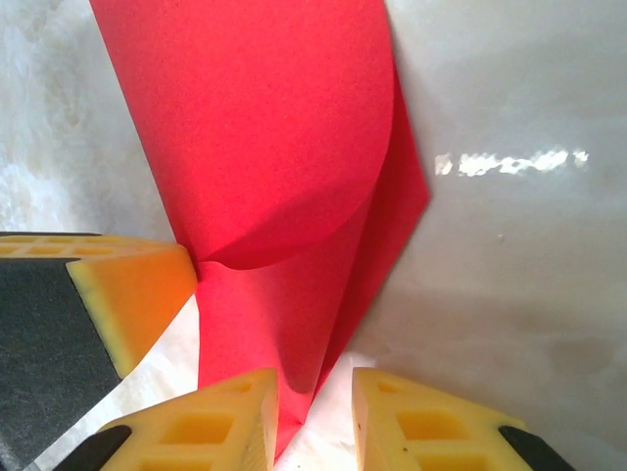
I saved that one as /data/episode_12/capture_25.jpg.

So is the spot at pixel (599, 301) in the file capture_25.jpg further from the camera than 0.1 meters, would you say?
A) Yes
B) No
B
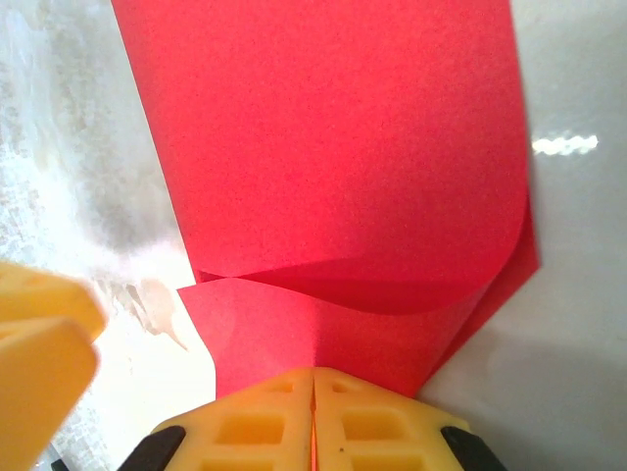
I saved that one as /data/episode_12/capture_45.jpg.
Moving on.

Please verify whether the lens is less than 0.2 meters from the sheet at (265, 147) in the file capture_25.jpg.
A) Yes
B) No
A
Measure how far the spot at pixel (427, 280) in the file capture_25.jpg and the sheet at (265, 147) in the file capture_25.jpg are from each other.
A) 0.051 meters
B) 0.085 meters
A
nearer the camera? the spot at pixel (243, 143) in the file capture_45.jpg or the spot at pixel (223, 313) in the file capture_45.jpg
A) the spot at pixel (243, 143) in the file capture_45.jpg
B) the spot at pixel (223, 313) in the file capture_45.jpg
A
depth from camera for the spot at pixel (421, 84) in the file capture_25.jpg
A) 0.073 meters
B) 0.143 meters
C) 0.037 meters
A
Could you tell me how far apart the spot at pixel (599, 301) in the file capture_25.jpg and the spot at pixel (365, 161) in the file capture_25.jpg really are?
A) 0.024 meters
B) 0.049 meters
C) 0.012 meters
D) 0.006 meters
B
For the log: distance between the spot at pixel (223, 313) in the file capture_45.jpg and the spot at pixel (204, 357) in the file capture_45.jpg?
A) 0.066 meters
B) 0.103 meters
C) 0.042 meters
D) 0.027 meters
D
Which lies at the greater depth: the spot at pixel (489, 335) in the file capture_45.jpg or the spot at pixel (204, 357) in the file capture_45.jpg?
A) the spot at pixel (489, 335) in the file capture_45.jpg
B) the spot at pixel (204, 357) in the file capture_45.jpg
B
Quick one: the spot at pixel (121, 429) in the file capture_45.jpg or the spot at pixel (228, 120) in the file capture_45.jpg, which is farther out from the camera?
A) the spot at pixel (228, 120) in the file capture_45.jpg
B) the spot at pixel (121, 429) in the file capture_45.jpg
B
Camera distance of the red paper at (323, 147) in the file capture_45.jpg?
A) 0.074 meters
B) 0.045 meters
A
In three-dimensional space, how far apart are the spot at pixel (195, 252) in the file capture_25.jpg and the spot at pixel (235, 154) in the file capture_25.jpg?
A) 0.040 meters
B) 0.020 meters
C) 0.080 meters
A
